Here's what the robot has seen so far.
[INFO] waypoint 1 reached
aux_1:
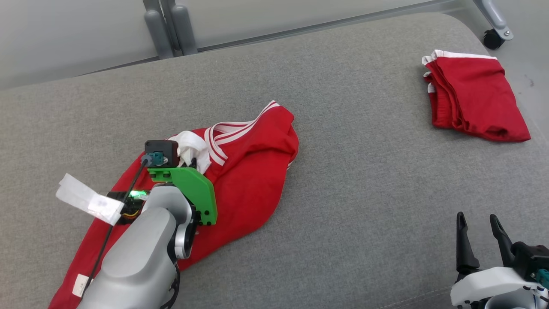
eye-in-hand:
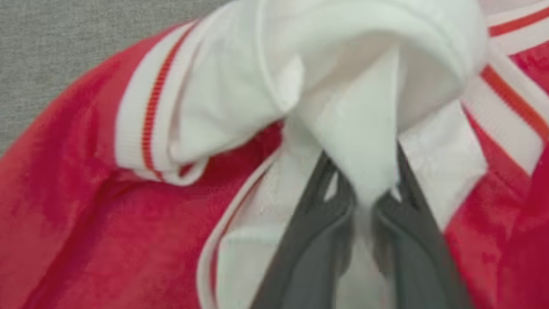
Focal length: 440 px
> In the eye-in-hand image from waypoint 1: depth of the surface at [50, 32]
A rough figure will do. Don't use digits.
eighteen centimetres
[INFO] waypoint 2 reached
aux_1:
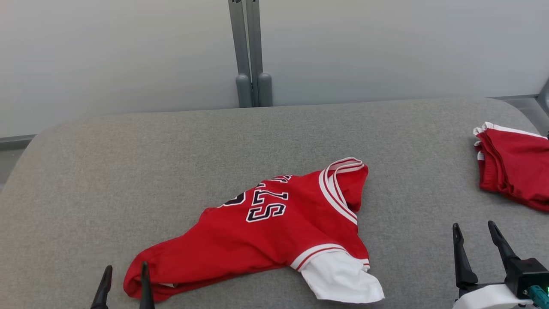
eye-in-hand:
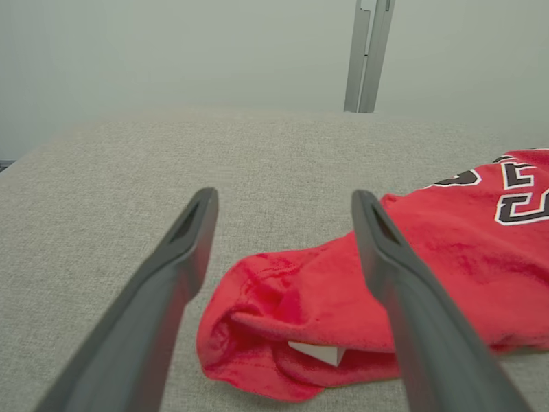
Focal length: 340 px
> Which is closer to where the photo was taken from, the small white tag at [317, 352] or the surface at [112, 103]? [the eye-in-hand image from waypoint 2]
the small white tag at [317, 352]
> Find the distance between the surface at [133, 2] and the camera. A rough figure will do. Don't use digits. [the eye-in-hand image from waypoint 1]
eighteen centimetres
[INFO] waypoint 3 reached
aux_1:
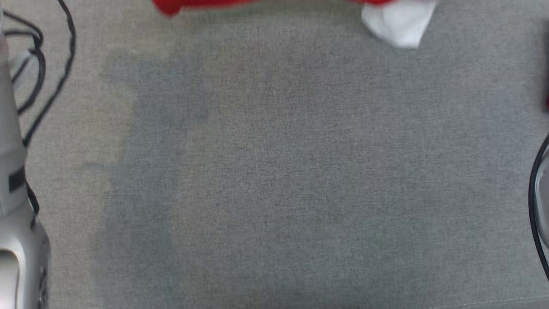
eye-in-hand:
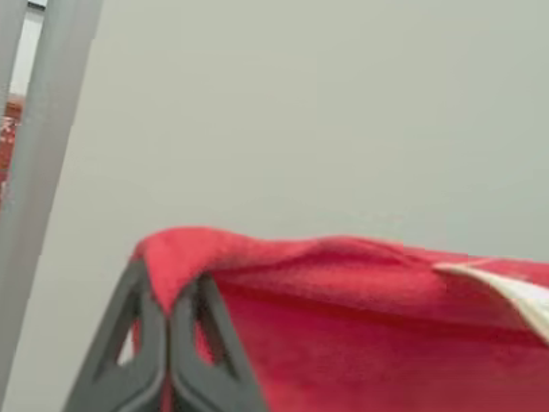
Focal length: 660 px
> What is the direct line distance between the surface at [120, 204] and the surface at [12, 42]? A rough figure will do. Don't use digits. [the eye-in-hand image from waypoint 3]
sixteen centimetres
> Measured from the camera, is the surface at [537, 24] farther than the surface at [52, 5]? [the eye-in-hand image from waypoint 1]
no
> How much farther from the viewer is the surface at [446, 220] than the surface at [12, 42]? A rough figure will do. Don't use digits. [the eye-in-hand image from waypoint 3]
thirty-three centimetres
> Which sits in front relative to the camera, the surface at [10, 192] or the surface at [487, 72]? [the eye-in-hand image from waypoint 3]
the surface at [10, 192]
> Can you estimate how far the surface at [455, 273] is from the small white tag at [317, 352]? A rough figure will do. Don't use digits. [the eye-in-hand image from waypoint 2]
ten centimetres
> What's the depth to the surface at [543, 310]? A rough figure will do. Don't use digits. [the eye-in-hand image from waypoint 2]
nineteen centimetres
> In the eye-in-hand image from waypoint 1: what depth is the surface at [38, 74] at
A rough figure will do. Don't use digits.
seventeen centimetres
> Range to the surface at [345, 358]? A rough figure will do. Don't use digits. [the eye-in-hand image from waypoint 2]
nineteen centimetres
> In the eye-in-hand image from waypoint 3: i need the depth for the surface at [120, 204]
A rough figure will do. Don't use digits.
fifty-three centimetres
